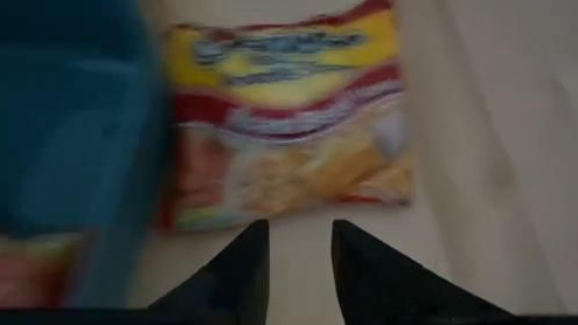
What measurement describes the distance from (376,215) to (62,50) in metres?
0.210

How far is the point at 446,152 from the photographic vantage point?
0.213 m

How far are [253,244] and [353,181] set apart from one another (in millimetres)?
126

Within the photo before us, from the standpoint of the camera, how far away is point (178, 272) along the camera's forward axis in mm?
197

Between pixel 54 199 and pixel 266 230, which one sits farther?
pixel 54 199

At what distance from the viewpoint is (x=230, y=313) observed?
56 millimetres

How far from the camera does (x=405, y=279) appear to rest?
0.070 m

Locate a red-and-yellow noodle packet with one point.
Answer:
[287,112]

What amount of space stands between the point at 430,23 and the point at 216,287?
223 mm

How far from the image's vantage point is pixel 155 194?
0.629 ft

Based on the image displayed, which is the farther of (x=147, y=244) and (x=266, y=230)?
(x=147, y=244)

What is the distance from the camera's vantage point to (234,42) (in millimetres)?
220

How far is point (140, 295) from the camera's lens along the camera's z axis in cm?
19.3

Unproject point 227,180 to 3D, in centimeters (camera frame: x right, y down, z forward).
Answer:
(-3.4, 1.0, 20.2)

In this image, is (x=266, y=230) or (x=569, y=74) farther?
(x=569, y=74)

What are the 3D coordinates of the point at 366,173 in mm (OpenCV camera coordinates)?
(41, 6, 206)

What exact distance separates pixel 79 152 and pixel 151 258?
7.4 cm

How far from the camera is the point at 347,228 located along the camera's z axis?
0.326 feet
